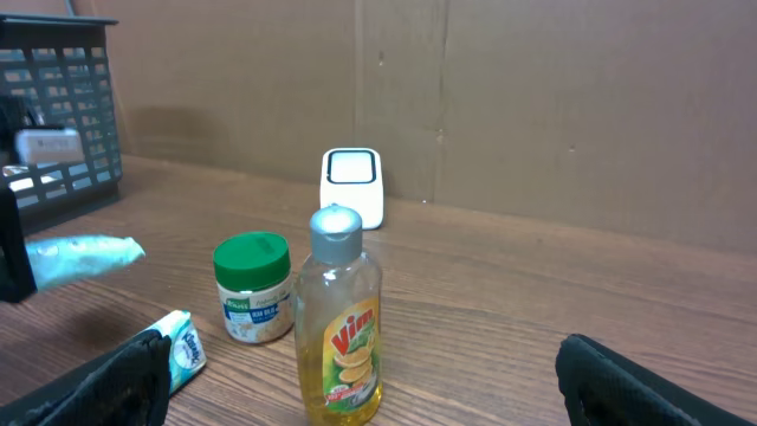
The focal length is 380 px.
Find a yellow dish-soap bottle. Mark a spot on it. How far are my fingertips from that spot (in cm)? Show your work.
Where the fingertips would meet: at (374, 352), depth: about 9.5 cm
Yellow dish-soap bottle: at (337, 288), depth: about 22.8 cm
Forward = object depth - fingertip depth = 22.8 - 9.5 = 13.3 cm
Right of the fingertips: about -2.2 cm
Down from the fingertips: about 1.1 cm
Distance = sqrt(forward^2 + right^2 + down^2) = sqrt(13.3^2 + (-2.2)^2 + 1.1^2) = 13.5 cm
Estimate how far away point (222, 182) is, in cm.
73.9
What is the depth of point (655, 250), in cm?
51.2
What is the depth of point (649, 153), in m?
0.502
